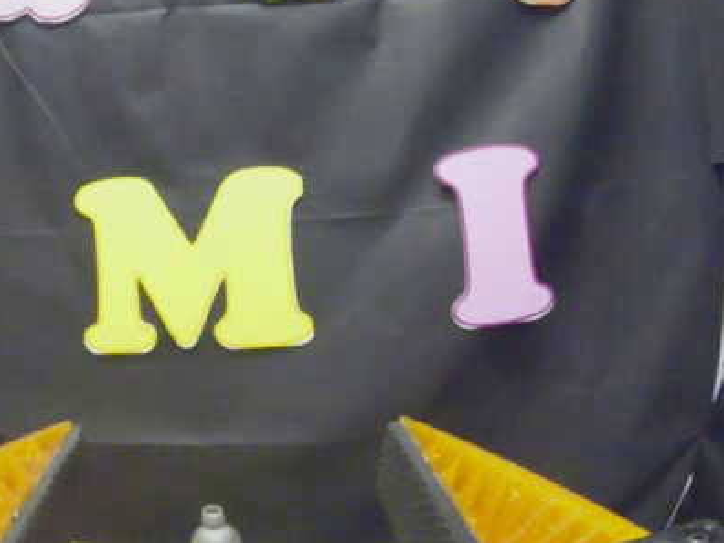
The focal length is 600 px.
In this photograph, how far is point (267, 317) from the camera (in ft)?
2.844

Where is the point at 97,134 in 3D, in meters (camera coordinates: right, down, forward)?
(-0.406, -0.240, 0.830)

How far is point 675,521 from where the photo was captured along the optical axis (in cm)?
100.3

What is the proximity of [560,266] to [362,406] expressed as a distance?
397mm

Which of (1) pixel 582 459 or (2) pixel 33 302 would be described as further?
(1) pixel 582 459

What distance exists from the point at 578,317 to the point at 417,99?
474 mm

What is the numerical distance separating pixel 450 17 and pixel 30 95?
711 millimetres

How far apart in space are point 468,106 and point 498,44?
0.456ft

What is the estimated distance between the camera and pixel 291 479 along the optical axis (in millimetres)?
890

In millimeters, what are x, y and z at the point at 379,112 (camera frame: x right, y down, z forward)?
(33, -274, 884)

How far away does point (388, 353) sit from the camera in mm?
893

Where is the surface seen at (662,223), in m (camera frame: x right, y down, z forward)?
(0.528, -0.075, 0.930)

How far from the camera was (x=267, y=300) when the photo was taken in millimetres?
867

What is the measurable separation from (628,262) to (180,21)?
34.21 inches

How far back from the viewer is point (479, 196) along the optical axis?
35.05 inches

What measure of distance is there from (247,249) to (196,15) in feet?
1.446

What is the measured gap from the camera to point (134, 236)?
840 millimetres

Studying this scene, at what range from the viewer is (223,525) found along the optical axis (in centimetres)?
67.5

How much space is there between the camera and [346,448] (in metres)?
0.896

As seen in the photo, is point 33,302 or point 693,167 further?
point 693,167

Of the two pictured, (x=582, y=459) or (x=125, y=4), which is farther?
(x=582, y=459)
